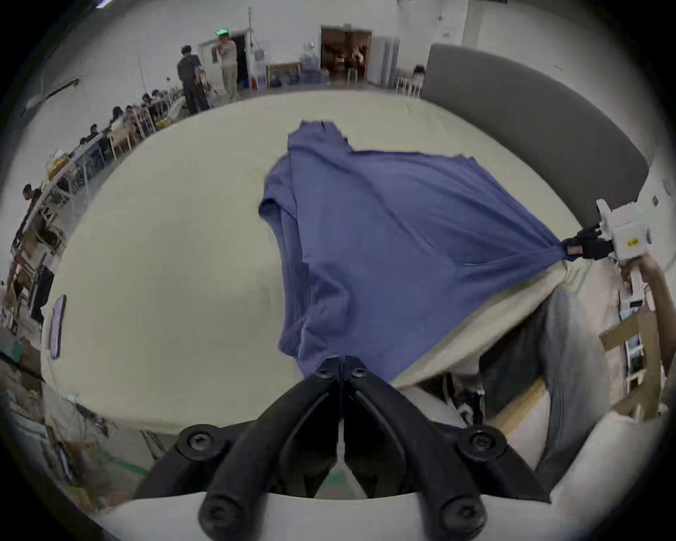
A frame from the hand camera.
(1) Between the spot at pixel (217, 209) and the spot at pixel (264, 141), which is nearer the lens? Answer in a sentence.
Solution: The spot at pixel (217, 209) is closer.
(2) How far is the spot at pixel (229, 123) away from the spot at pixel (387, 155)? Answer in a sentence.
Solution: I get 65.3 cm.
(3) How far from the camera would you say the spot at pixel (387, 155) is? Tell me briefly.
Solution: Somewhere near 36.4 cm.
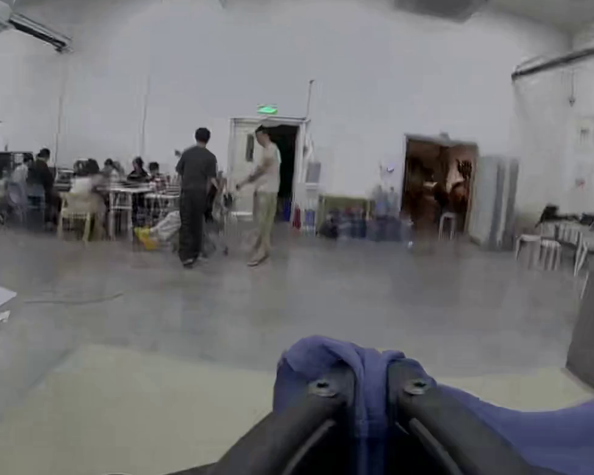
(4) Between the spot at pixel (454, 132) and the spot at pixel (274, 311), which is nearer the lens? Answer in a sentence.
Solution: The spot at pixel (274, 311) is closer.
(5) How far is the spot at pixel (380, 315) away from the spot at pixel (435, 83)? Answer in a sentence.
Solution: I get 535.7 cm.
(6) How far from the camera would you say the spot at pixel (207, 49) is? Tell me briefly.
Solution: Somewhere near 650.4 cm.
